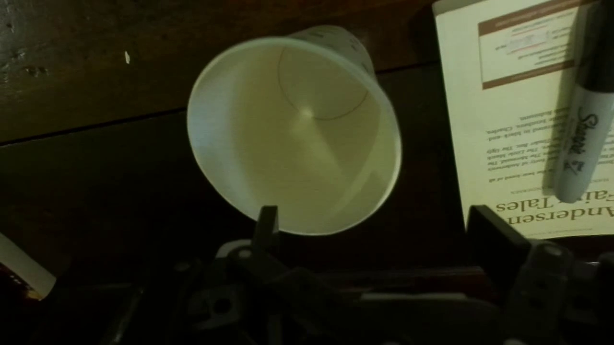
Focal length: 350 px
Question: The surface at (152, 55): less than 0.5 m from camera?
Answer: yep

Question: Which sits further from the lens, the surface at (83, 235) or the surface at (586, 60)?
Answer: surface at (83, 235)

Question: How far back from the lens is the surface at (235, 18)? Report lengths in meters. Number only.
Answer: 0.219

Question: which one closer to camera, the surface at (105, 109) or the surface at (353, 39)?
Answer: surface at (353, 39)

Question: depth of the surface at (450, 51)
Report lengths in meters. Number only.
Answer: 0.197

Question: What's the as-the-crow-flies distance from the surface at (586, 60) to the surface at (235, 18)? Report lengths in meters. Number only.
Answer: 0.193

